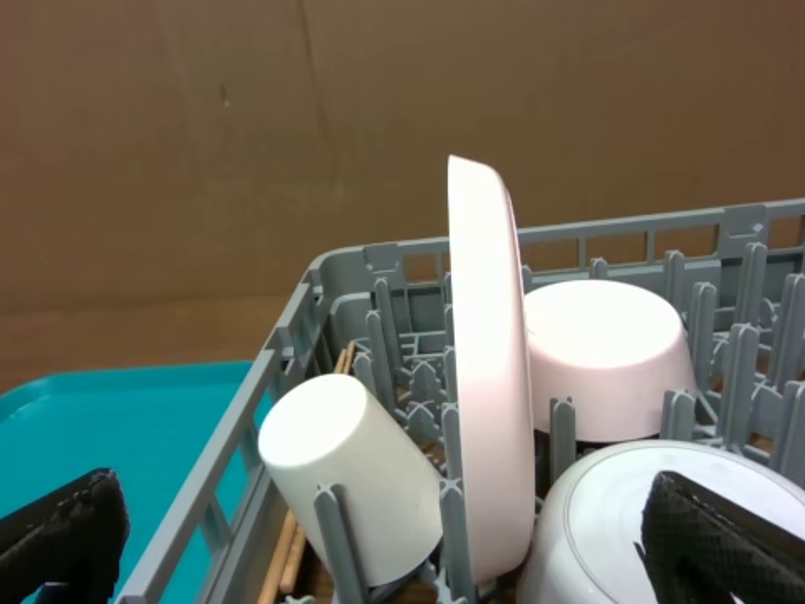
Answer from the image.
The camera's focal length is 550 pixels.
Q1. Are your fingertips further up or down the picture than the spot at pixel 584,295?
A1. Down.

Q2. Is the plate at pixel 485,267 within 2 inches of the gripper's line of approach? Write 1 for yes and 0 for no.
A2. 1

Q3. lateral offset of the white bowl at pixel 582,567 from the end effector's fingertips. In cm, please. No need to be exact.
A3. Right 6 centimeters.

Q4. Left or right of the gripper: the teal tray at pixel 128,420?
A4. Left.

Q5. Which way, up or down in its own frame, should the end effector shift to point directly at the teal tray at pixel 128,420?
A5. Down.

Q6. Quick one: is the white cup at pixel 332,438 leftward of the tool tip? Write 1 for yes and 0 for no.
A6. 1

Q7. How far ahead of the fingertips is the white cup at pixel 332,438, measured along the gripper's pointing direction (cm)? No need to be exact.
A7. 12 centimeters.

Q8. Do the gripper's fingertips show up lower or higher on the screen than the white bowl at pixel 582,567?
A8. Higher.

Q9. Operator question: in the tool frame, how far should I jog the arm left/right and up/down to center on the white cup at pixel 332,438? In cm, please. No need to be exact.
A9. Left 2 centimeters, down 8 centimeters.

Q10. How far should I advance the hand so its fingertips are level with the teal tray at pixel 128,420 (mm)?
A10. 305 millimeters.

